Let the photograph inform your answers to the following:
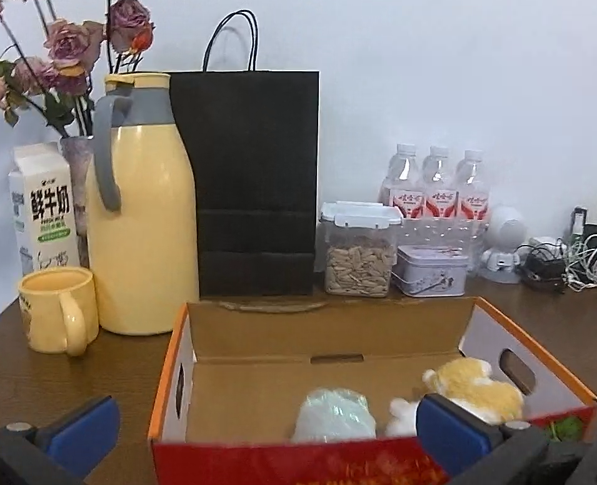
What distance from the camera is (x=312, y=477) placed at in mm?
265

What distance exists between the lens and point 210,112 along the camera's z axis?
631 mm

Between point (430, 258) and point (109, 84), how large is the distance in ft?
1.664

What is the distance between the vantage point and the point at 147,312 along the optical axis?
0.530 meters

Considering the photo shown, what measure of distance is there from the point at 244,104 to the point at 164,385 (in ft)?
1.434

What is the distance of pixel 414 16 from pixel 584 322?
56.9 centimetres

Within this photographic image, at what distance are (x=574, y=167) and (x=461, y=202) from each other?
305 mm

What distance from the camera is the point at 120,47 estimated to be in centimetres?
51.6

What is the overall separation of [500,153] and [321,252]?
0.394 metres

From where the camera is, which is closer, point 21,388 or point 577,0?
point 21,388

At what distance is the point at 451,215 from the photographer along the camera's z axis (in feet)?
2.508

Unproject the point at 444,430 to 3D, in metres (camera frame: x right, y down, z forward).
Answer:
(0.042, 0.052, 0.119)

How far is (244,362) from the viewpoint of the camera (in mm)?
481

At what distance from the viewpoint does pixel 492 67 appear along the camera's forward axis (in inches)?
29.83

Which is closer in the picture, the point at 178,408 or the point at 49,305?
the point at 178,408

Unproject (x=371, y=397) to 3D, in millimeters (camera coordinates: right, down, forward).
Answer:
(72, 149, 432)

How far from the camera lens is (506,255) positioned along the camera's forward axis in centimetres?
80.1

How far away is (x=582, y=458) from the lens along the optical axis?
7.3cm

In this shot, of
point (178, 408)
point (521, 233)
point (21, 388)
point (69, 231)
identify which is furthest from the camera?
point (521, 233)

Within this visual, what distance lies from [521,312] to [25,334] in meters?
0.705

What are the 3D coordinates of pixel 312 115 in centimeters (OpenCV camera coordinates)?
(2.1, -17.7, 63.4)

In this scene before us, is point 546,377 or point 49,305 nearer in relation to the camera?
point 546,377

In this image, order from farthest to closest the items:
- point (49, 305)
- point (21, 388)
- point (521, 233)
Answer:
point (521, 233) → point (49, 305) → point (21, 388)
